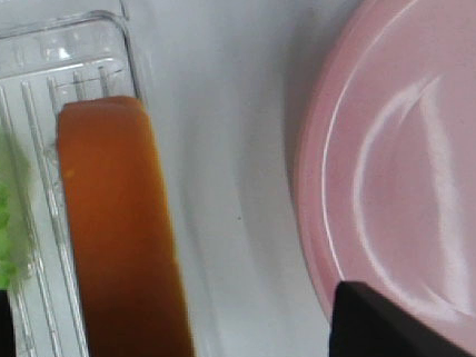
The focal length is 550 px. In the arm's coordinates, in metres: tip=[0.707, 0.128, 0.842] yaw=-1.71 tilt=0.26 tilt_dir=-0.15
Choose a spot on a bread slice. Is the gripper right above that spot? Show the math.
Bread slice: pixel (131, 305)
Spot straight below the gripper: (167, 324)
Gap right in the image ≈ -0.007 m
Gap up in the image ≈ 0.013 m
Image right, in the arm's axes = (cos(yaw), sin(yaw)) = (cos(-1.71), sin(-1.71)) = (-0.139, -0.990)
Image up, in the arm's axes = (-sin(yaw), cos(yaw)) = (0.990, -0.139)
Move = gap right · image right + gap up · image up = -0.007 · (-0.139, -0.990) + 0.013 · (0.990, -0.139) = (0.014, 0.005) m
New position = tip + move = (0.707, 0.128) + (0.014, 0.005) = (0.721, 0.133) m
Length of the move = √(0.014² + 0.005²) = 0.015 m
Lined up (within 0.02 m)? 0.015 < 0.02, so yes
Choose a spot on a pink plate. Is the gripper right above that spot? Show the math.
Pink plate: pixel (414, 182)
Spot straight below the gripper: (167, 324)
Gap right in the image ≈ 0.102 m
Gap up in the image ≈ 0.022 m
Image right, in the arm's axes = (cos(yaw), sin(yaw)) = (cos(-1.71), sin(-1.71)) = (-0.139, -0.990)
Image up, in the arm's axes = (-sin(yaw), cos(yaw)) = (0.990, -0.139)
Move = gap right · image right + gap up · image up = 0.102 · (-0.139, -0.990) + 0.022 · (0.990, -0.139) = (0.008, -0.104) m
New position = tip + move = (0.707, 0.128) + (0.008, -0.104) = (0.715, 0.024) m
Length of the move = √(0.008² + (-0.104)²) = 0.104 m
Lined up (within 0.02 m)? 0.104 ≥ 0.02, so no
